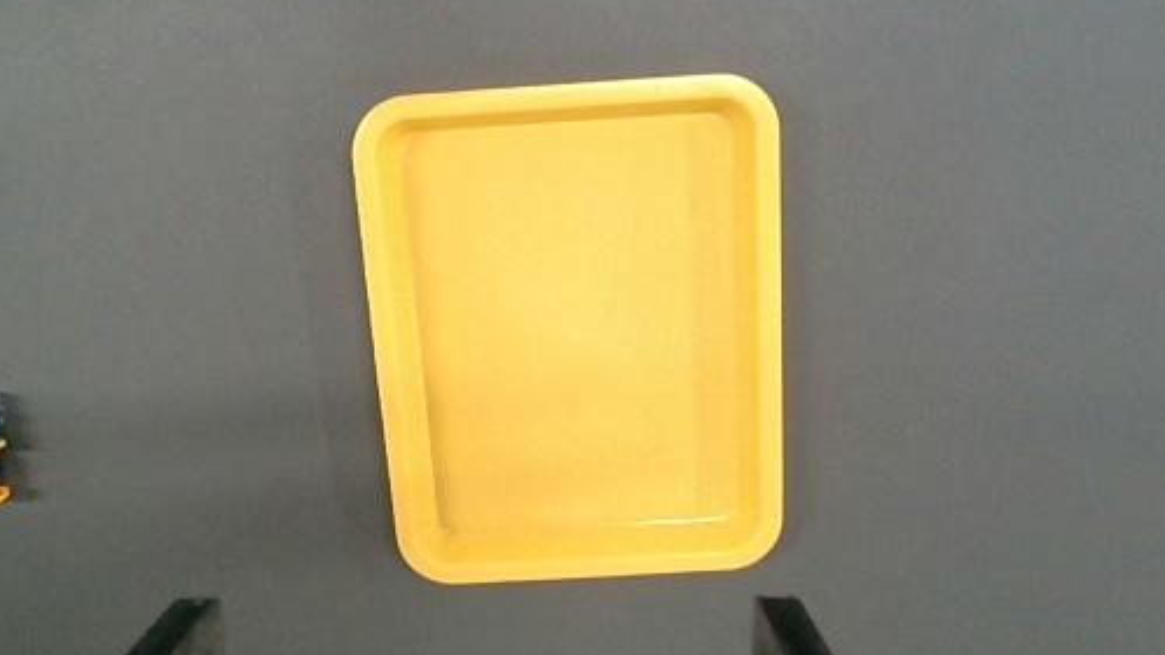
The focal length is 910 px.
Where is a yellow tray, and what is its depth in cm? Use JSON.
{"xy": [574, 239], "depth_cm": 60.0}
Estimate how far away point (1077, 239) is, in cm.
59.3
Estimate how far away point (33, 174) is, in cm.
60.5
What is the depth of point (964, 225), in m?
0.593
